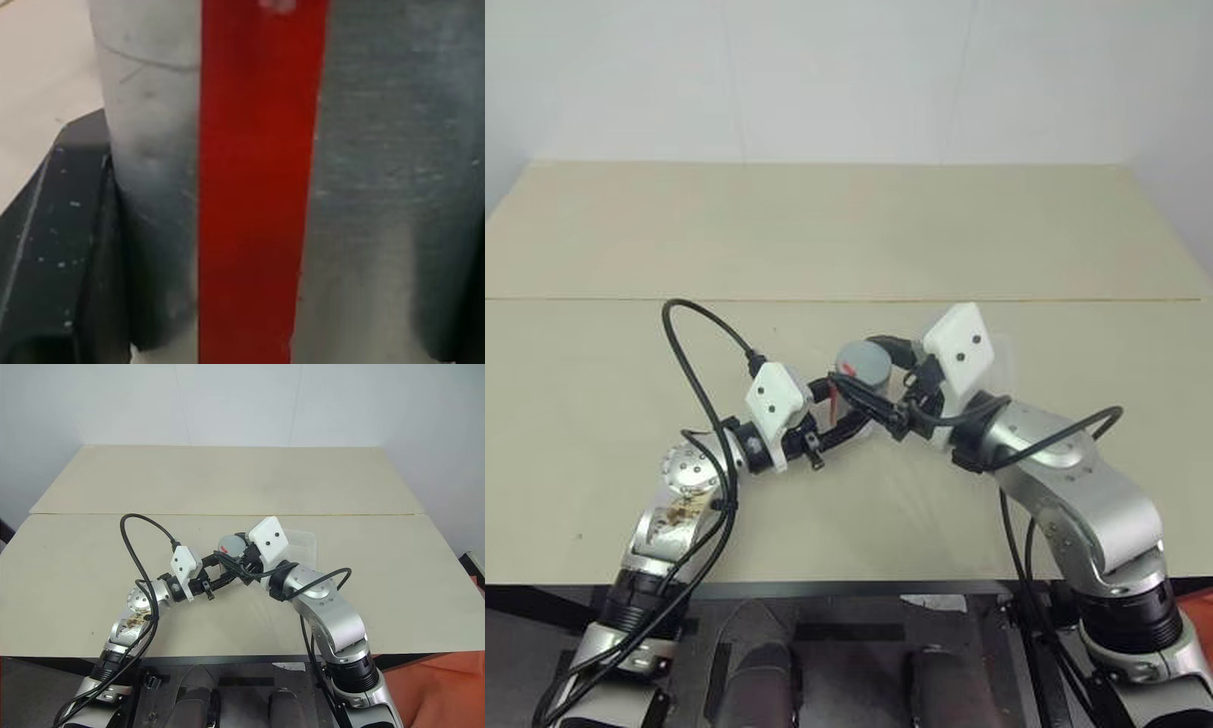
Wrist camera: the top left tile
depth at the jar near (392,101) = 6cm
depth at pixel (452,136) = 6cm
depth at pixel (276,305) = 7cm
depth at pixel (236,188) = 6cm
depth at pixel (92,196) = 7cm
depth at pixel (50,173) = 7cm
